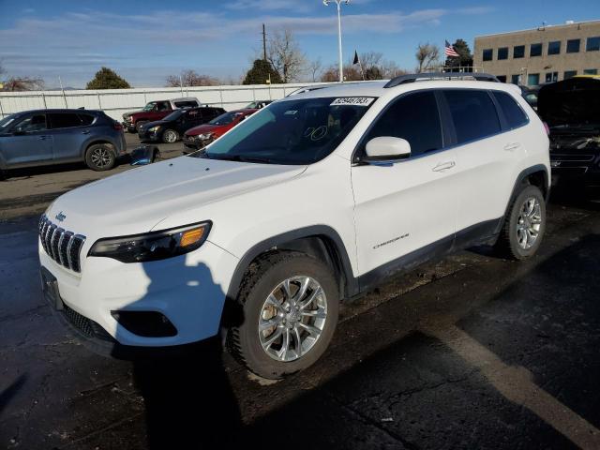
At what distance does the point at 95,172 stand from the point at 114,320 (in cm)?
1162

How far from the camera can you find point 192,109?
69.9 feet

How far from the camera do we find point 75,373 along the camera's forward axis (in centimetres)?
317

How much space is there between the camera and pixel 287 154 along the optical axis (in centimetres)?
345

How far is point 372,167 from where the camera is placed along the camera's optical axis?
127 inches

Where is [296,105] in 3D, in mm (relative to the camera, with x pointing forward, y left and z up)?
(4086, 29, 1048)

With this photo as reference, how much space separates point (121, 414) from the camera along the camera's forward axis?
2.71 m

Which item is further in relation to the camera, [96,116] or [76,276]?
[96,116]

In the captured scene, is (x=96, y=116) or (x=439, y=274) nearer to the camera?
(x=439, y=274)

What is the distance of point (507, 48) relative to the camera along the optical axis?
205 ft

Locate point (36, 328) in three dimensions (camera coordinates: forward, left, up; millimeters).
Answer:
(3850, 2181, -856)

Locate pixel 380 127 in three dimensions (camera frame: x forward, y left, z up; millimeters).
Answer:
(3406, -586, 709)

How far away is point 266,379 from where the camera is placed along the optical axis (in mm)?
2936

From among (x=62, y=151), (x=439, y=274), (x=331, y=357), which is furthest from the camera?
(x=62, y=151)

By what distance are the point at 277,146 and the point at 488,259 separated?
2.77 m

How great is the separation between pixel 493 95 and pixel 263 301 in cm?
326

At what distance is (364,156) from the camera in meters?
3.21

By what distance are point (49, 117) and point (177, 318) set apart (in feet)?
39.9

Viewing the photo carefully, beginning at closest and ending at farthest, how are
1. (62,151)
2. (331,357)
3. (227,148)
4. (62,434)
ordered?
(62,434), (331,357), (227,148), (62,151)

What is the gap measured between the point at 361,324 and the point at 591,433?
1.67m

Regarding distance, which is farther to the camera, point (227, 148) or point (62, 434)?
point (227, 148)

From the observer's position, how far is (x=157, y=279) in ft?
7.87

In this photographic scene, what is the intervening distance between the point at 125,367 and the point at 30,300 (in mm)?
1827
